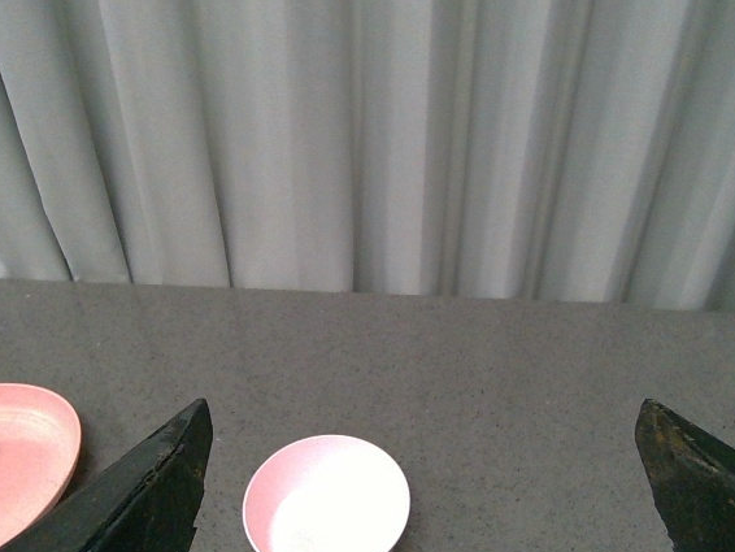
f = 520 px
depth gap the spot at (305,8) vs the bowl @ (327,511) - 140 millimetres
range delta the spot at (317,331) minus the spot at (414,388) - 94 millimetres
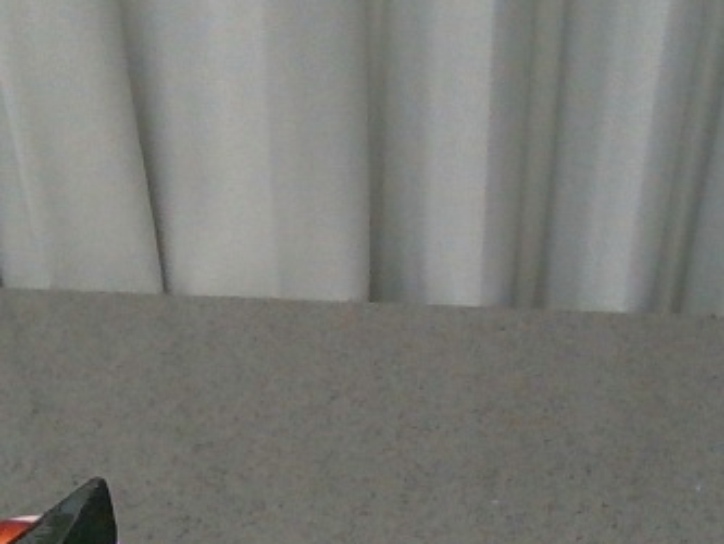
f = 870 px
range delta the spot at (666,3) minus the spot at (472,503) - 93 millimetres
